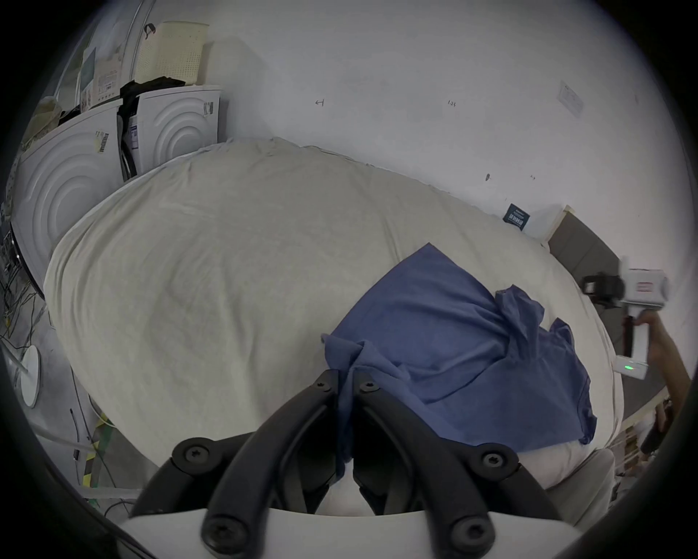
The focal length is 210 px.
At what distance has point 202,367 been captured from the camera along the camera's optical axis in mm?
164

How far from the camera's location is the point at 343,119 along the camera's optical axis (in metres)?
0.872

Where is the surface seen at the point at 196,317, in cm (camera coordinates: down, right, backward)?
(4.4, -18.0, -19.8)

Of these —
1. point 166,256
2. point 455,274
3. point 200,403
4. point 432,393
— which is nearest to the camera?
point 200,403

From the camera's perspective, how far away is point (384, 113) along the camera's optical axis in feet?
2.677

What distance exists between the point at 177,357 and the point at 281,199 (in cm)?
36.9

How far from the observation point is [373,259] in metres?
0.345

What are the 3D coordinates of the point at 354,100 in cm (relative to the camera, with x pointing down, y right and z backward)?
(-91.9, 2.7, -79.4)

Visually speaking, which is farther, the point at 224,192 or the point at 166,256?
the point at 224,192

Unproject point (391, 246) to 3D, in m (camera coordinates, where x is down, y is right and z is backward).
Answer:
(-0.065, 0.081, -0.387)

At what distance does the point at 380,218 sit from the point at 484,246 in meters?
0.349

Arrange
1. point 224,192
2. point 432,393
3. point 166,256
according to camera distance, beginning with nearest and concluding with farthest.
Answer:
1. point 432,393
2. point 166,256
3. point 224,192

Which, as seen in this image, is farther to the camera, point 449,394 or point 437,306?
point 437,306

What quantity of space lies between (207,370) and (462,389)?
298 mm

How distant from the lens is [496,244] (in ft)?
1.922

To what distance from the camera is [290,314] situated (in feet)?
0.779

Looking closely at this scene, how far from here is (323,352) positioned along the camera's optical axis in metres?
0.215

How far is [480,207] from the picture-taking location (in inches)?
39.89

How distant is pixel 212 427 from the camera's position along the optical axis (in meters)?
0.130

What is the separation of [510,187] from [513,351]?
111.6 cm

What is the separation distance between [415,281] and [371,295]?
0.087m

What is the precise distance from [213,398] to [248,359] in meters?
0.056

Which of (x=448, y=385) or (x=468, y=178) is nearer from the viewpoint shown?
(x=448, y=385)
